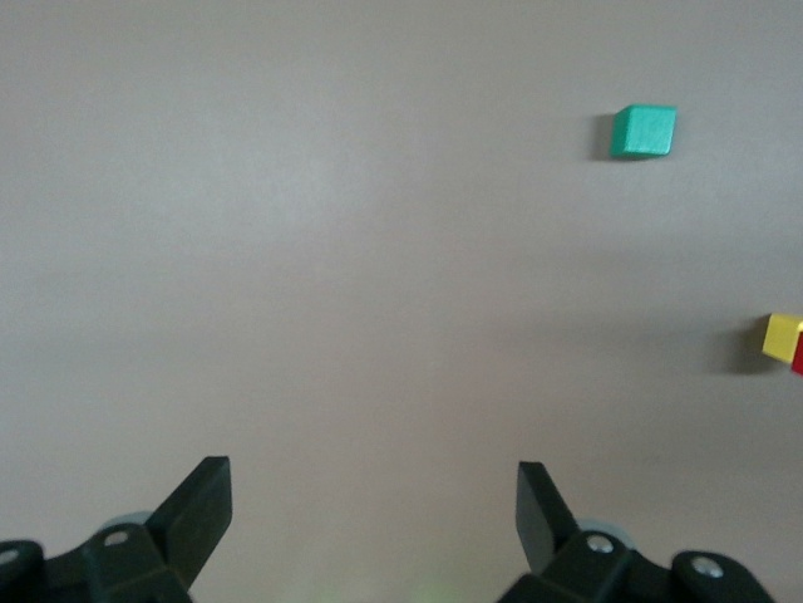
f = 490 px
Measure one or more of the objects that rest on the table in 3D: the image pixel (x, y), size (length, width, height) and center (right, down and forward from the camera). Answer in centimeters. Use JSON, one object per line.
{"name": "teal cube", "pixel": [640, 131], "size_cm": [5.8, 5.3, 4.7], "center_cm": [26.5, -18.7, 54.2]}

